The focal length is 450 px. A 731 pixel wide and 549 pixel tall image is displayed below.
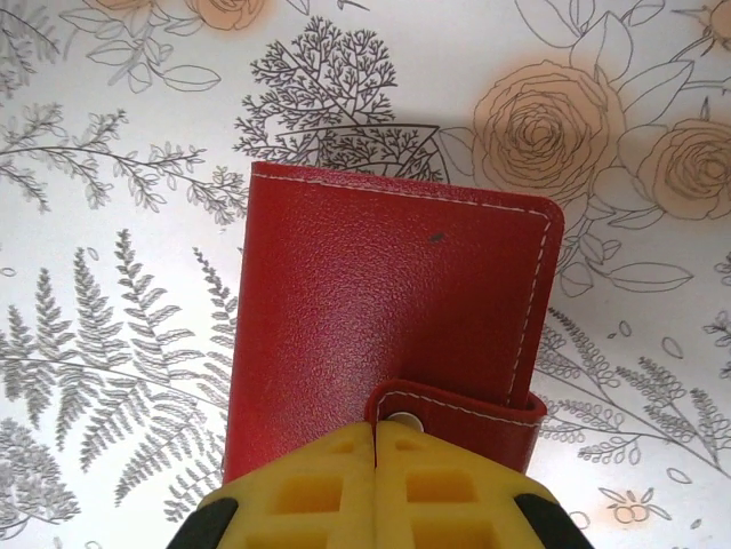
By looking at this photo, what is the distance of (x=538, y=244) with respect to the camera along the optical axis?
0.281 ft

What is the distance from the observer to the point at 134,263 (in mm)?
154

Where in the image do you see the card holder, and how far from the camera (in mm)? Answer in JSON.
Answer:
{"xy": [388, 297], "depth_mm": 95}

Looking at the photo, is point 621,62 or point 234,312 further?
point 234,312

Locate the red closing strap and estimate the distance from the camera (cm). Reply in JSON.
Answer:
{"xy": [474, 415], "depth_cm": 8.9}

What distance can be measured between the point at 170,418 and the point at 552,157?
0.151 metres

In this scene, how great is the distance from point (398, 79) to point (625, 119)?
64 millimetres

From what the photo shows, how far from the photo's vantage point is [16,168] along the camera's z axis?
16.1cm

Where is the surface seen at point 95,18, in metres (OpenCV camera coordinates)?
(-0.092, -0.086, 0.149)

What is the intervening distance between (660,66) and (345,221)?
3.75 inches

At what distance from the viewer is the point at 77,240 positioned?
0.158 meters

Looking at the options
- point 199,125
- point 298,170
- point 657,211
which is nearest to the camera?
point 298,170

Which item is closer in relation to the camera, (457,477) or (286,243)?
(457,477)

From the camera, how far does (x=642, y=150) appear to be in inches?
4.70

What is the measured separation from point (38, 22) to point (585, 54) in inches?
7.04

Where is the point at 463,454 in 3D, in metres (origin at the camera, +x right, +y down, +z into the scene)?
(0.016, 0.030, 0.075)

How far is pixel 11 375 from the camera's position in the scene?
6.68 inches

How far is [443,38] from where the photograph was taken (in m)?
0.127

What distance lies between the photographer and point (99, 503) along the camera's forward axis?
16.7 cm
